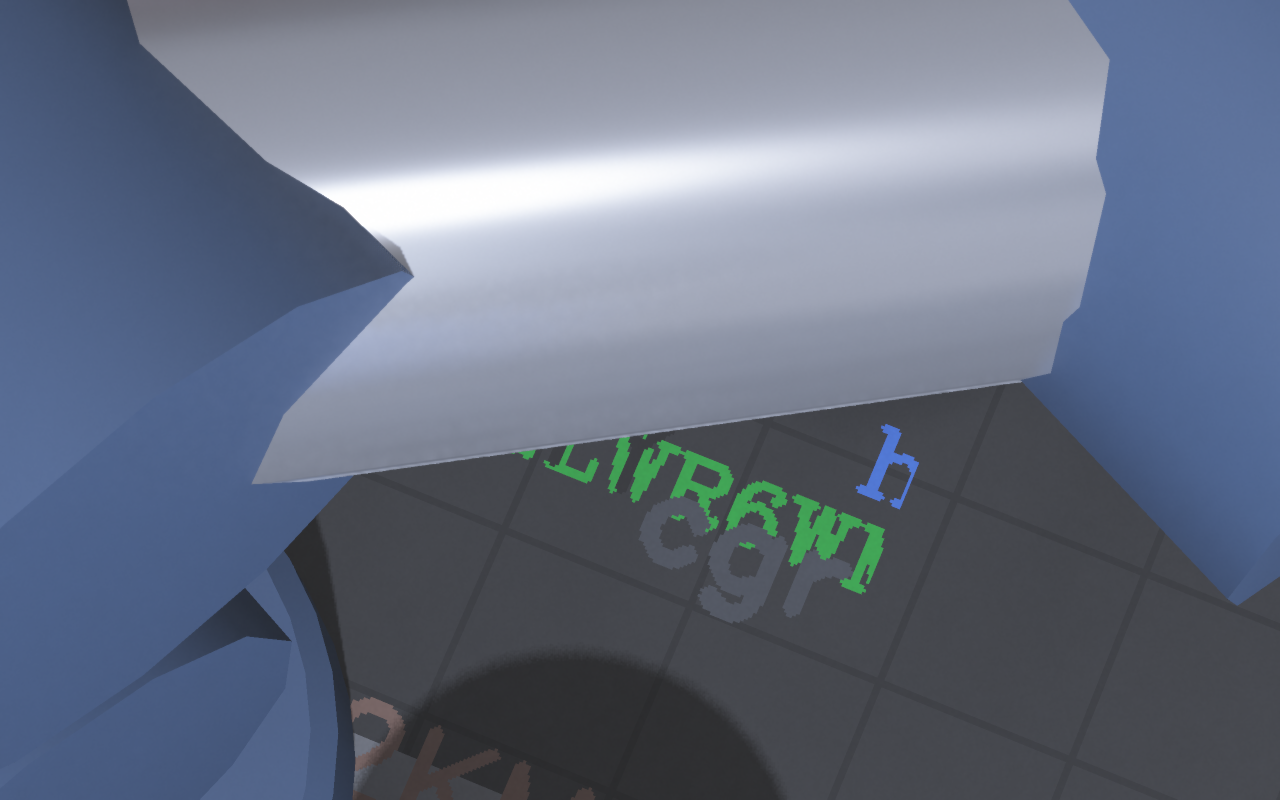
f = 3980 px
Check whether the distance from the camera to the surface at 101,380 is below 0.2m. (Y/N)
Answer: N
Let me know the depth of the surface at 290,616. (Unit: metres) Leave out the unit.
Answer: 0.640
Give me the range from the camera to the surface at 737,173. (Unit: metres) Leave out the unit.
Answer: 0.440
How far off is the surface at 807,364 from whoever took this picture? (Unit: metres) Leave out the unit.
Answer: 0.456
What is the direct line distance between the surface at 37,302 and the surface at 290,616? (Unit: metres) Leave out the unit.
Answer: 0.241
